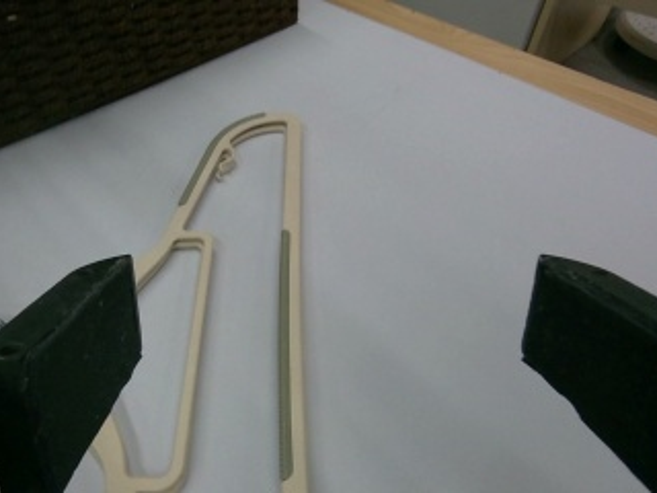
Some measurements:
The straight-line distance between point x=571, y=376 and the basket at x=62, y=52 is 0.401 metres.
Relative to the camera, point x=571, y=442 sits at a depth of 0.219 metres.
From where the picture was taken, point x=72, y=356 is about 0.067 metres away.
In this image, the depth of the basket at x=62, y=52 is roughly 0.337 metres.
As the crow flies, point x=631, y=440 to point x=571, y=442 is 0.167 metres.
